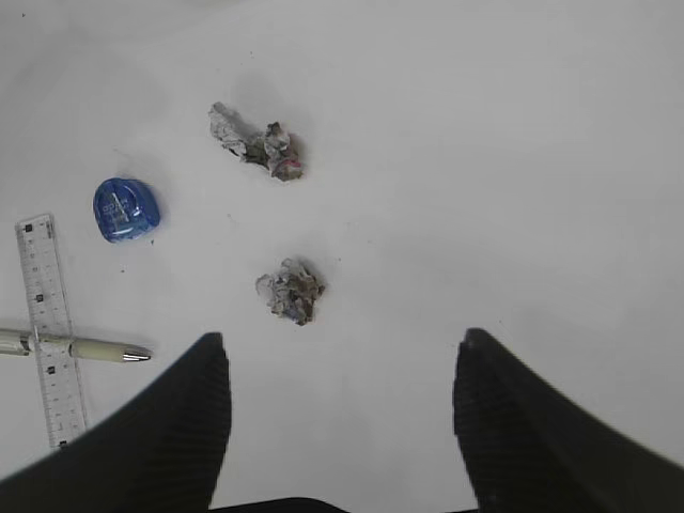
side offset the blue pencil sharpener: 13 centimetres to the left
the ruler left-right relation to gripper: left
